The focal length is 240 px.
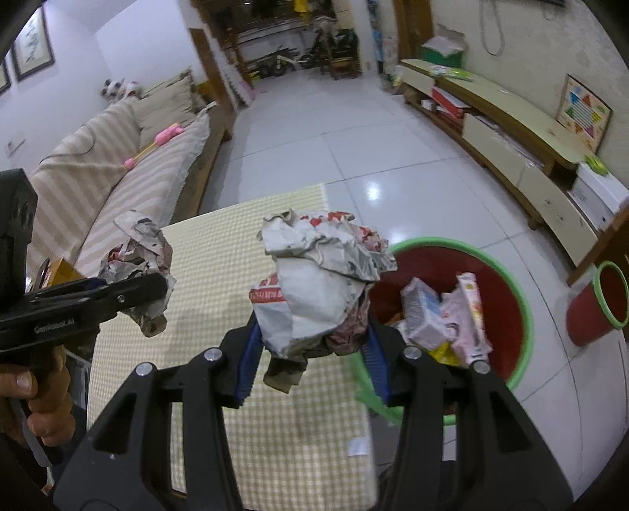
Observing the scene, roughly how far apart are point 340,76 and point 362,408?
3291mm

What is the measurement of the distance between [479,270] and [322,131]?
1.533m

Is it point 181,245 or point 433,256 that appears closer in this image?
point 433,256

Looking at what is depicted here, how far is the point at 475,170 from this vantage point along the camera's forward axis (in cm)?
102.9

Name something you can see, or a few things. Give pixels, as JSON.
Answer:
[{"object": "TV cabinet", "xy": [511, 130]}]

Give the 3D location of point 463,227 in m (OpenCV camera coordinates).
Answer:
(0.610, -0.080, 0.848)

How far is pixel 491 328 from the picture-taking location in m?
0.278

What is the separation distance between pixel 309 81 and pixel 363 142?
2078 mm

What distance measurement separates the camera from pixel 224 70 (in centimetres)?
201.1

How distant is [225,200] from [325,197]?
3.308 feet

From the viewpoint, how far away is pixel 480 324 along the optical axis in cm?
22.2

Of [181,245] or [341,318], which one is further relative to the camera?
[181,245]

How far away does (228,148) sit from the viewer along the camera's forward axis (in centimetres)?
174.3

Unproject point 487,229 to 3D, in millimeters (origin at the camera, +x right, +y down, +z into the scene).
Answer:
(717, -70, 809)

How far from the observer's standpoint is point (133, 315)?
0.451ft

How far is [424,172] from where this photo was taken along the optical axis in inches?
42.94

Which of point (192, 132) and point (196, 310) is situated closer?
point (196, 310)

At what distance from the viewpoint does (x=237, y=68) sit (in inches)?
104.10
